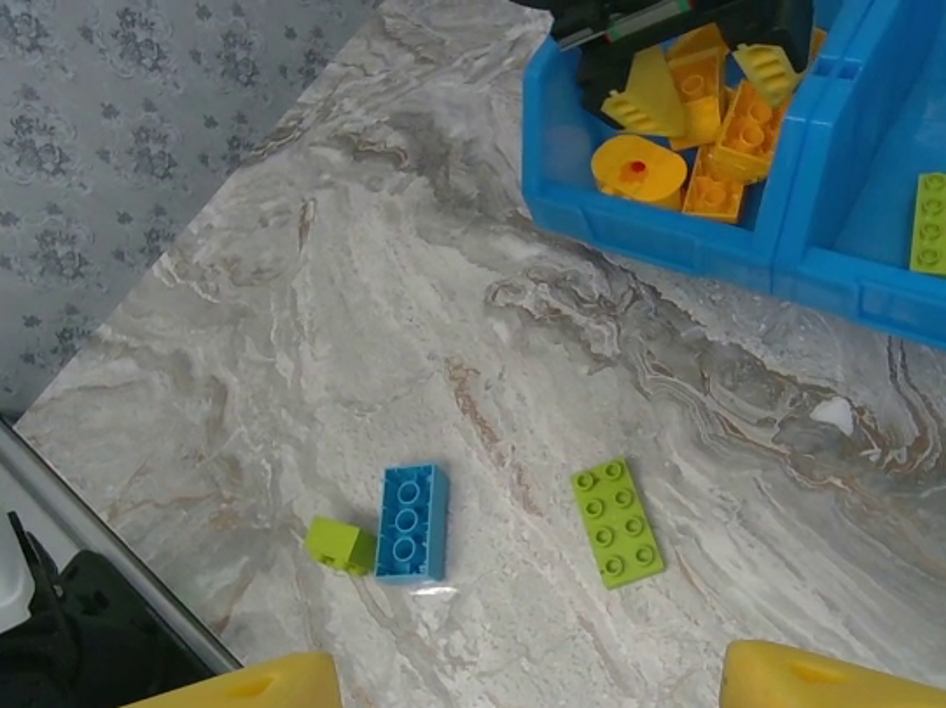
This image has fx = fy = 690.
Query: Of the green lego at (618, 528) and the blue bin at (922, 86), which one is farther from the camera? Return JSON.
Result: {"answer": "blue bin"}
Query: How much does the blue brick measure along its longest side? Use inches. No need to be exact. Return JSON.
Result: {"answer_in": 3}
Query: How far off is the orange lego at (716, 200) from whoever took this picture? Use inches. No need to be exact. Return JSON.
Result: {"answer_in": 16}
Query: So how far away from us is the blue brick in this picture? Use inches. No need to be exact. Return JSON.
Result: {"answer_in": 15}
